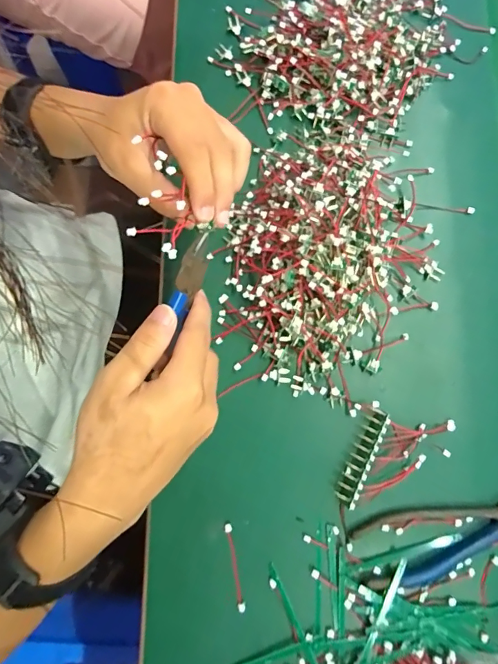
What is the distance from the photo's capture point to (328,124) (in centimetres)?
37.2

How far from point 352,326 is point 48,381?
0.320m

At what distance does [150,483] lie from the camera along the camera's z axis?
0.830ft

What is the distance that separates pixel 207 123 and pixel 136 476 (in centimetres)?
21.7

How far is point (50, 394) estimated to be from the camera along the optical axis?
45.1 centimetres

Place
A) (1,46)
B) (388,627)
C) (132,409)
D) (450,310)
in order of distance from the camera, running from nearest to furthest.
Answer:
(132,409), (388,627), (450,310), (1,46)

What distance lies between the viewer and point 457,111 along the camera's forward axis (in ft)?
1.262

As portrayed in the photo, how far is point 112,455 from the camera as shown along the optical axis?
0.239 metres

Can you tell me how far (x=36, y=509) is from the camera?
10.69 inches

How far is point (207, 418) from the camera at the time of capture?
10.28 inches

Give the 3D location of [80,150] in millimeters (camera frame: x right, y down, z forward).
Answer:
(-135, -145, 321)

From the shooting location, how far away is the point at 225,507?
34.3 cm

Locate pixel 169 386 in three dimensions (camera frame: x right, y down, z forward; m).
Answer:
(-0.046, 0.030, 0.245)

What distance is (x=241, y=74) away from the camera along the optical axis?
374 millimetres

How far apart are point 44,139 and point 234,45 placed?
0.655 feet

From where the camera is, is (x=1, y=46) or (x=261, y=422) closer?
(x=261, y=422)

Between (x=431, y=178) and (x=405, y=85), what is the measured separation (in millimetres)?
88

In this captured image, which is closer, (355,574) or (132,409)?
(132,409)

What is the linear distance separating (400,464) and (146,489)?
0.193m

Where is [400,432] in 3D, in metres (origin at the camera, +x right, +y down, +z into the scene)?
(0.114, 0.075, 0.345)

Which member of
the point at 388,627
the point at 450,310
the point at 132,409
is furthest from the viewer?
the point at 450,310

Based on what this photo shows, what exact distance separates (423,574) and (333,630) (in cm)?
7.6
